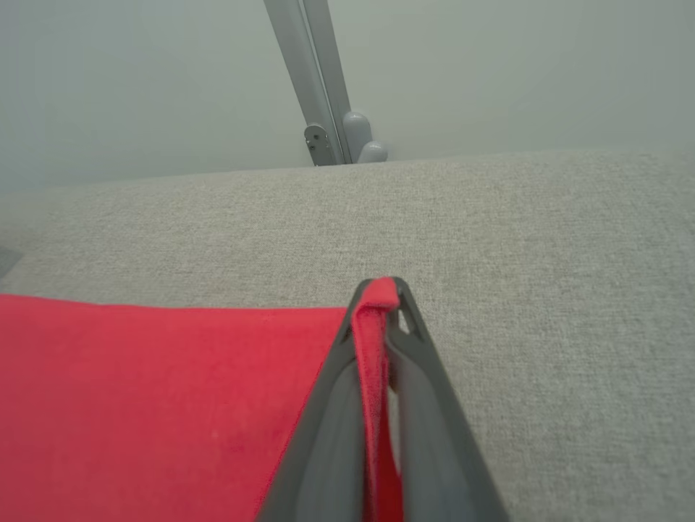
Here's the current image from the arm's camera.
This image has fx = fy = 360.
**Question:** Which has more distance from the camera: the point at x=209, y=159 or the point at x=148, y=371?
**Answer:** the point at x=209, y=159

**Question:** If I'm looking through this camera, how far away is the point at x=257, y=188?
**Answer:** approximately 0.256 m

**Question:** what depth is the point at x=600, y=362 at
**Answer:** approximately 0.134 m

**Question:** For this photo, is the point at x=344, y=288 or the point at x=534, y=123 closer to the camera?
**Answer:** the point at x=344, y=288

**Question:** Depth to the point at x=252, y=103, please.
**Answer:** approximately 0.525 m

